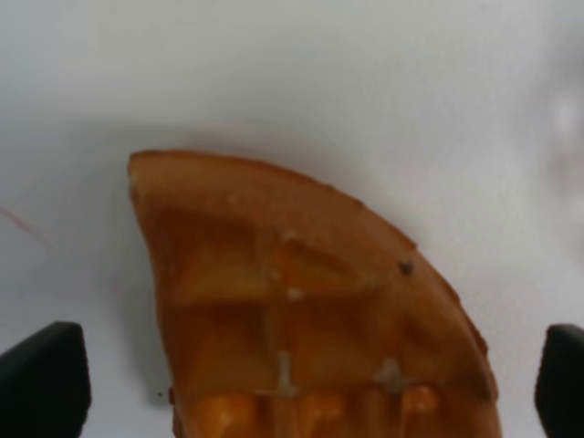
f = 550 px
**how far the bakery at (x=301, y=311) from the spot at pixel (x=333, y=116)
(A) 0.070 metres
(B) 0.046 metres**
(B) 0.046 metres

**What's the range from the camera to the bakery at (x=301, y=311)?
(A) 0.112 metres
(B) 0.056 metres**
(A) 0.112 metres

**Tell me the distance from the camera to the spot at pixel (x=333, y=116).
(A) 0.069 metres
(B) 0.128 metres**
(B) 0.128 metres

**Measure how far the spot at pixel (x=59, y=376) and the spot at pixel (x=327, y=44) are from each other.
(A) 0.089 metres
(B) 0.055 metres
(C) 0.144 metres
(D) 0.233 metres**
(A) 0.089 metres

